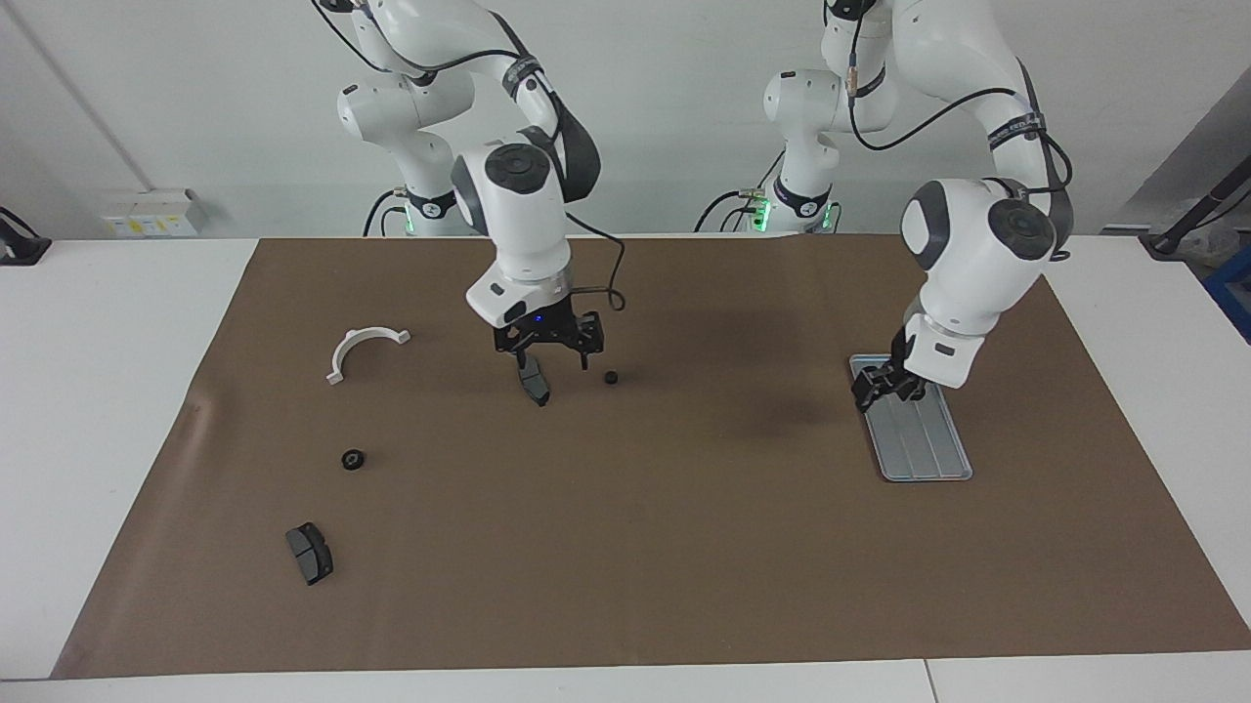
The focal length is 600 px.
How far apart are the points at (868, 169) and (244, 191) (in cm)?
197.0
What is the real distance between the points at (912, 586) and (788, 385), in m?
0.356
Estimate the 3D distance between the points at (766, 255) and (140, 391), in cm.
115.0
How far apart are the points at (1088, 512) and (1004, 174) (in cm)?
55.5
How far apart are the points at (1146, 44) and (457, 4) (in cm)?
189.2
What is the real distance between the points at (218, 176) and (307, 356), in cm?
117.1
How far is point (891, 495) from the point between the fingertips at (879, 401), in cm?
15.7
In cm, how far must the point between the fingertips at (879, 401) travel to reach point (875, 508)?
16.5
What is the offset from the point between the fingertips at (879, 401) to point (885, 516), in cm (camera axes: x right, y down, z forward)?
1.9, 17.5, 2.1
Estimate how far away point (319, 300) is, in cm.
113.1
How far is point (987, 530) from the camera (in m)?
0.895
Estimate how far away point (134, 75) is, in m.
1.556
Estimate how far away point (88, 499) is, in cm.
89.1
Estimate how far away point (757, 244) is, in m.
1.244
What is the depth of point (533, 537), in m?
0.873
